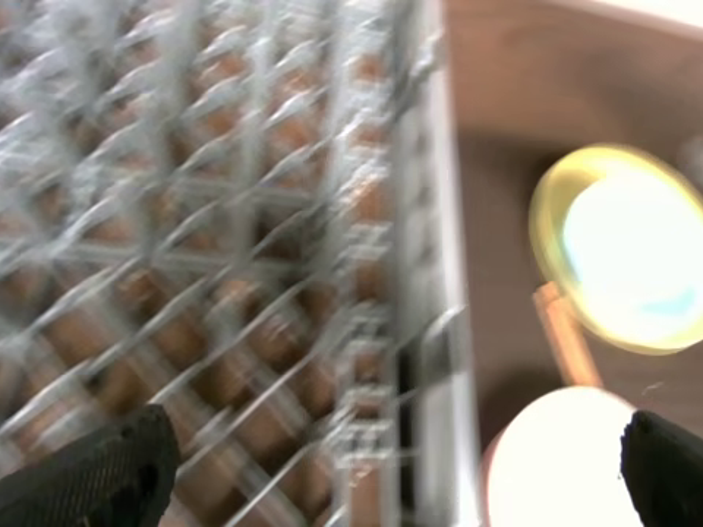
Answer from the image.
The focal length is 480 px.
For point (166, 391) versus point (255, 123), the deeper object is point (255, 123).
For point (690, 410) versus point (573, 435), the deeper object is point (690, 410).
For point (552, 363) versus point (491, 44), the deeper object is point (491, 44).
